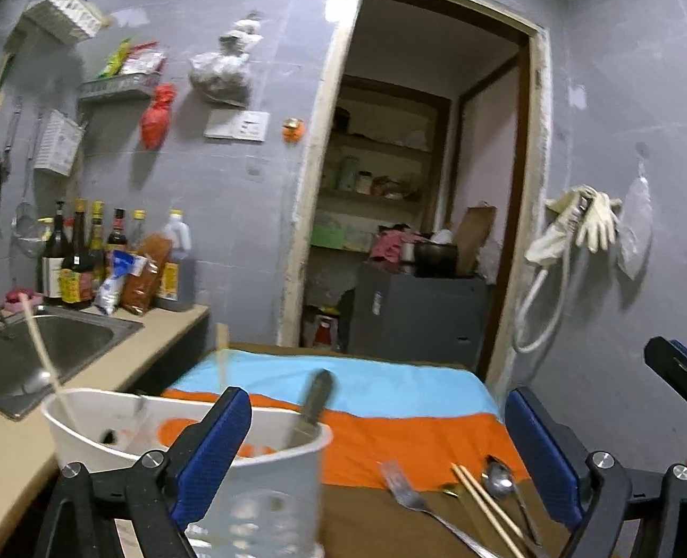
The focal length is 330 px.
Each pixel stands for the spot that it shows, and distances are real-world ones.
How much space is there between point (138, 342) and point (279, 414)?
48.7cm

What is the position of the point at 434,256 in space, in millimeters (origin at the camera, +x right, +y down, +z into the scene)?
(413, -104, 1456)

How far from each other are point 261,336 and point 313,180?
0.45 metres

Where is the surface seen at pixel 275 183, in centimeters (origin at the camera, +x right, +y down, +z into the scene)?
(-18.6, -25.8, 84.1)

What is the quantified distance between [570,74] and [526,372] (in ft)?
3.80

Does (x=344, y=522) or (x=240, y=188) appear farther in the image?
(x=240, y=188)

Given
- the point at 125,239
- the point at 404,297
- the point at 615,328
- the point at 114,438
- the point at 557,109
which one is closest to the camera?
the point at 114,438

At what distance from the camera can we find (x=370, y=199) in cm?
220.7

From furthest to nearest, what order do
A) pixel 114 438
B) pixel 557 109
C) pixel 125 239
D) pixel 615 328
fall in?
pixel 557 109, pixel 125 239, pixel 615 328, pixel 114 438

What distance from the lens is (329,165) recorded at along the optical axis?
211.7cm

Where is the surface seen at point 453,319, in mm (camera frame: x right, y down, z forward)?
(473, 171, 1342)

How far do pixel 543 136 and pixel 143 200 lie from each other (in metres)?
1.28

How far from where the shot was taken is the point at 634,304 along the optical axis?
58.9cm

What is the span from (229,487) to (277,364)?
0.38 m

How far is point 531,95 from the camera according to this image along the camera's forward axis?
0.91 m

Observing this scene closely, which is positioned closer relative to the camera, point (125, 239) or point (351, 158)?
point (125, 239)

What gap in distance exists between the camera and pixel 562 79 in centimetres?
84.8

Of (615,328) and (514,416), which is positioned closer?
(514,416)

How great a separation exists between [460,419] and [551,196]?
2.854ft

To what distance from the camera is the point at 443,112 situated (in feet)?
6.68

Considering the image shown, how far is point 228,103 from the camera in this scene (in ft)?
2.56

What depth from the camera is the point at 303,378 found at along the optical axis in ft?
1.61

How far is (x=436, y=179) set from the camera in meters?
2.10
